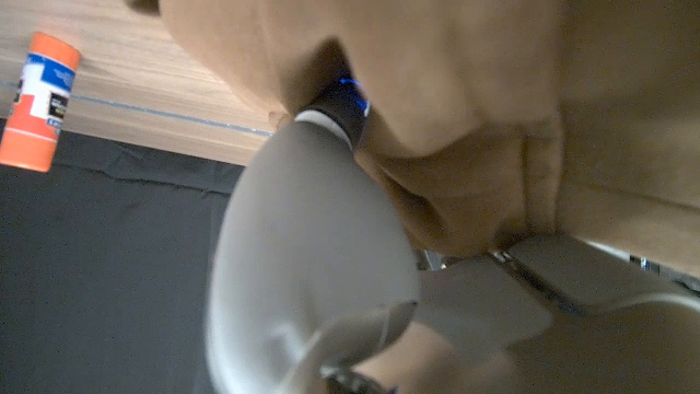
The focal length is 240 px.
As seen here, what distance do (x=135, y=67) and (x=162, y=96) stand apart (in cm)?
4.9

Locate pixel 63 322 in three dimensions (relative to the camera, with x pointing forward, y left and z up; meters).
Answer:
(0.711, 0.841, -0.305)

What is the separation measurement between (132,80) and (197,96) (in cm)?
6.4

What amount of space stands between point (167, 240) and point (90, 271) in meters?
0.247

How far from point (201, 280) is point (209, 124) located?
53.8 centimetres

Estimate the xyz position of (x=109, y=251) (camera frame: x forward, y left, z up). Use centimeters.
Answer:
(70.1, 69.8, -11.2)

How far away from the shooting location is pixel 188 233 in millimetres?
694

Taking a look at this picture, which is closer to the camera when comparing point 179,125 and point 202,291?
point 179,125

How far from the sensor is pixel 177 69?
8.31 inches

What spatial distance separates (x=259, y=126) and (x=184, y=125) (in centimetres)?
14.3

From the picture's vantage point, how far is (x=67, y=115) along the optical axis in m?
0.435

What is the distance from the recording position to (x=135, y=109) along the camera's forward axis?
32.8cm

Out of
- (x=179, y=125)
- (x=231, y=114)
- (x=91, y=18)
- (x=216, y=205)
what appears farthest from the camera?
(x=216, y=205)

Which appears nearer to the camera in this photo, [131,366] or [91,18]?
[91,18]

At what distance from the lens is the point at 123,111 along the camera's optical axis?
344mm

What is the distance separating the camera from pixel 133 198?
69.1 cm

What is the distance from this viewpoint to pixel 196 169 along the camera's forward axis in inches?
26.83

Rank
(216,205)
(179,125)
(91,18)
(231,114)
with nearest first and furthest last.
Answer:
1. (91,18)
2. (231,114)
3. (179,125)
4. (216,205)

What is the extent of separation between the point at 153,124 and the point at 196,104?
6.93 inches

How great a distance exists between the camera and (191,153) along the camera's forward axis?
20.94 inches

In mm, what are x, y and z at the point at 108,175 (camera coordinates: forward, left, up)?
(689, 689, 87)

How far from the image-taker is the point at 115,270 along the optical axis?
70.4 cm

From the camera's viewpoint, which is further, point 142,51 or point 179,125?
point 179,125
